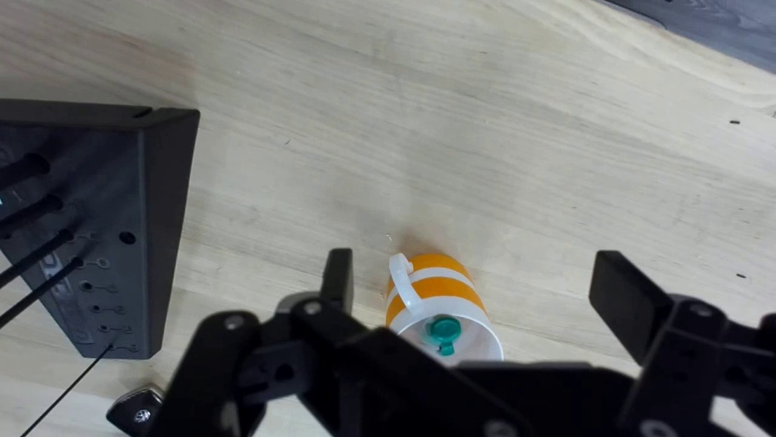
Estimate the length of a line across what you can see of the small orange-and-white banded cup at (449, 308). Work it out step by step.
Physical size ≈ 6.4 cm
Edges: (386, 308), (485, 308)
Apparent size = 485 − 386 = 99 px
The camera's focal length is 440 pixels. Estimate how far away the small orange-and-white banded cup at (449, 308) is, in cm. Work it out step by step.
Depth = focal length × physical size ÷ apparent size = 440 × 6.4 ÷ 99 = 28.4 cm
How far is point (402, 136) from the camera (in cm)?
30.0
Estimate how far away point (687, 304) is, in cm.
11.9
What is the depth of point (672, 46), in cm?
28.1
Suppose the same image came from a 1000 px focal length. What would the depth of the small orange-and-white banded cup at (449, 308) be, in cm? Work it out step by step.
Depth = focal length × physical size ÷ apparent size = 1000 × 6.4 ÷ 99 = 64.6 cm
